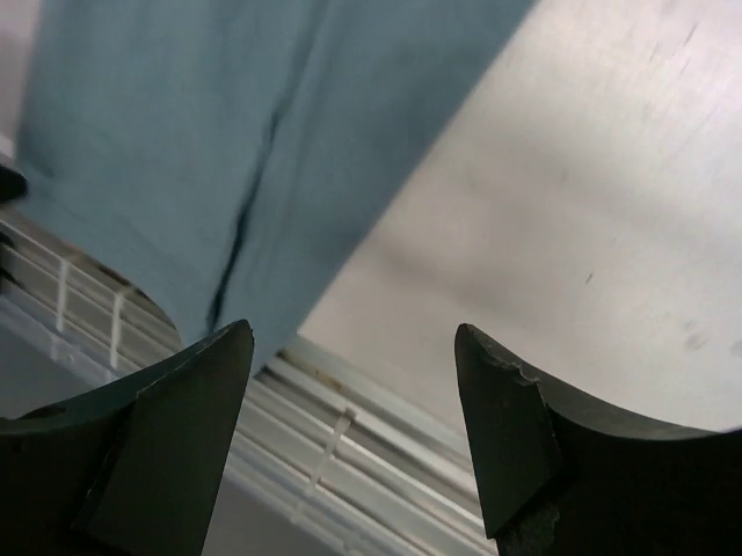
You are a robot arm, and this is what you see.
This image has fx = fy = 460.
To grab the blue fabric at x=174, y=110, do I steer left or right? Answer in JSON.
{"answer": "left"}
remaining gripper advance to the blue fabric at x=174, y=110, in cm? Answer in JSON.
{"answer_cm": 13.4}
